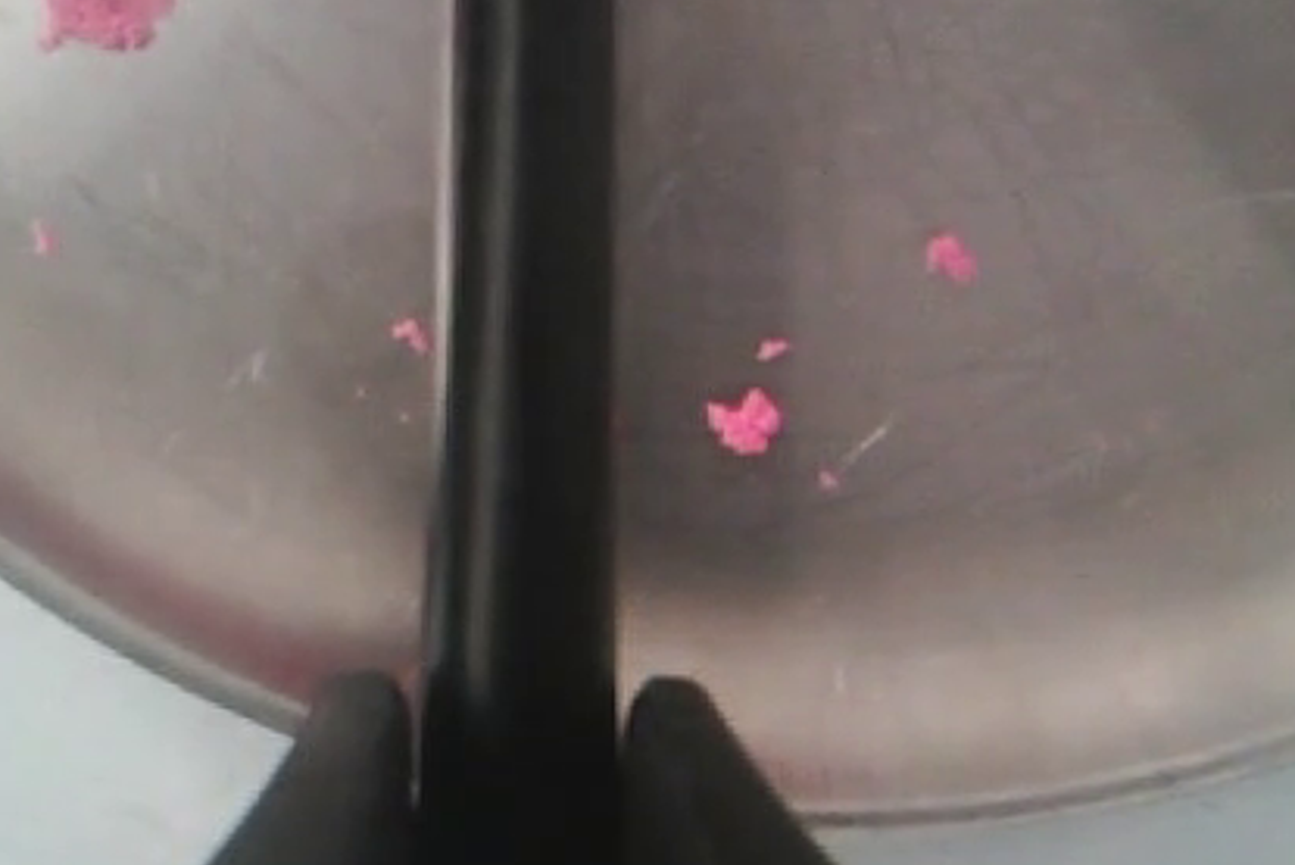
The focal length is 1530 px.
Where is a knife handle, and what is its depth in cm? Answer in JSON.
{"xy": [525, 410], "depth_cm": 12.6}
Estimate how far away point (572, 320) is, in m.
0.13
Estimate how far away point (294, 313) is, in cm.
15.2
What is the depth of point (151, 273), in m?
0.15
